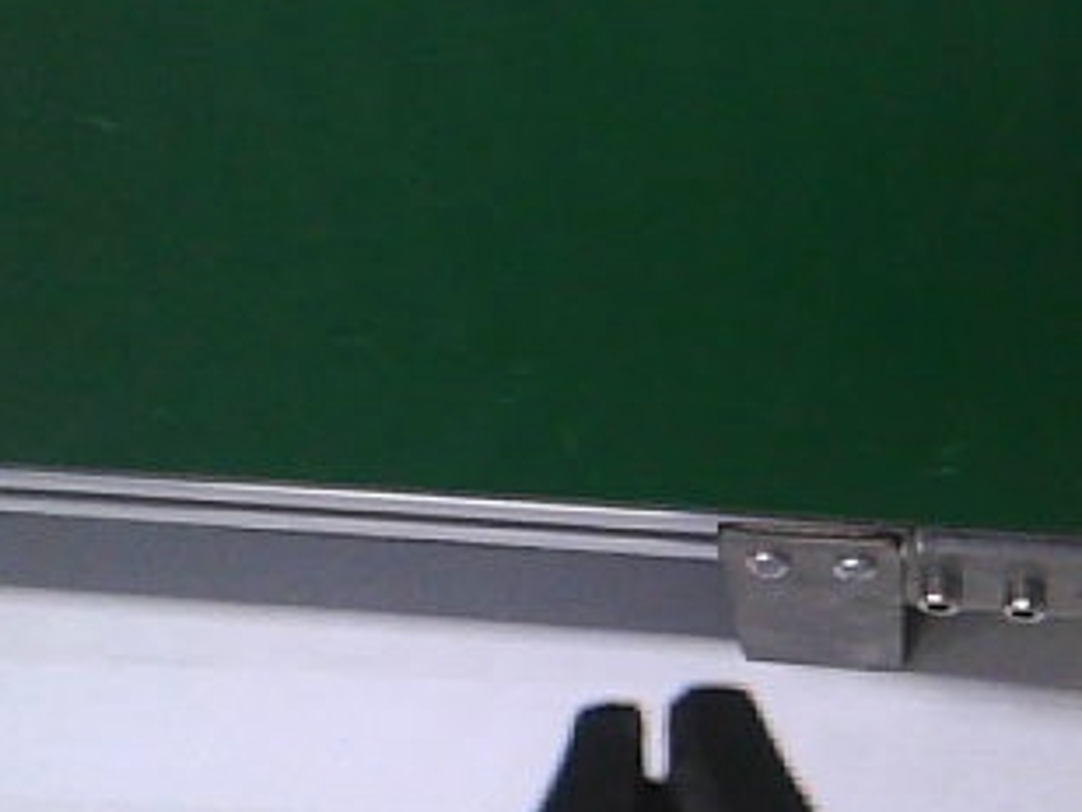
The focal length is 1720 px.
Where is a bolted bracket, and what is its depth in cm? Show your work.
Pixel: (814, 593)
Endpoints: (730, 596), (905, 596)
Size in pixels = 905 − 730 = 175 px
True size ≈ 3.4 cm
Distance from the camera = focal length × true size ÷ size in pixels = 1720 × 3.4 ÷ 175 = 33.4 cm
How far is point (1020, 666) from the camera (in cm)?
36.2
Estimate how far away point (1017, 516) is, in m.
0.302
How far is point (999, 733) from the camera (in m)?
0.357
